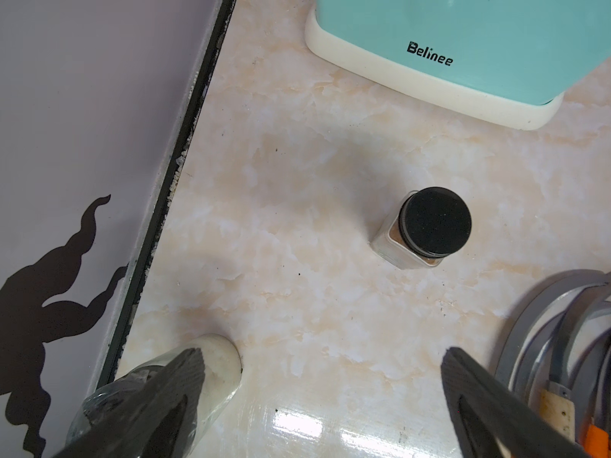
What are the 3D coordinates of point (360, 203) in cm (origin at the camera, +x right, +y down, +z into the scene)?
(5.8, -2.6, 26.6)

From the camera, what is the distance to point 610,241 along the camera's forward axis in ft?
0.792

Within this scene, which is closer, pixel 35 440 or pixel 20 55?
pixel 20 55

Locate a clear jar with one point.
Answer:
(223, 365)

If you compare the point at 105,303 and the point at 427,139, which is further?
the point at 105,303

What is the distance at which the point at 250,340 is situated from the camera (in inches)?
9.97

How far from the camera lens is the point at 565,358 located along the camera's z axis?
22.1 cm

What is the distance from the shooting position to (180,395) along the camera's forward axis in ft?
0.305

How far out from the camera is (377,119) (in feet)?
0.915

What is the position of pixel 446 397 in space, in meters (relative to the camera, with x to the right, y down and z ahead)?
(0.052, 0.057, 0.093)

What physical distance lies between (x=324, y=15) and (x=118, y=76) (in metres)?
0.209

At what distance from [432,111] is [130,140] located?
33.4cm

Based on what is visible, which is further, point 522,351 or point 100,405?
point 522,351

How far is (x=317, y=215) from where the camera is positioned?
267 millimetres

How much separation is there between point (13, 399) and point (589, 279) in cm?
52.1

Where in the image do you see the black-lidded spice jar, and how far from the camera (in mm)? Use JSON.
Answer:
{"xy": [425, 227], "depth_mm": 156}

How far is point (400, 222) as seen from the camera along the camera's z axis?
165 millimetres

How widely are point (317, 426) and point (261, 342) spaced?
8.5cm

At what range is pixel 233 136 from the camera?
0.945 ft
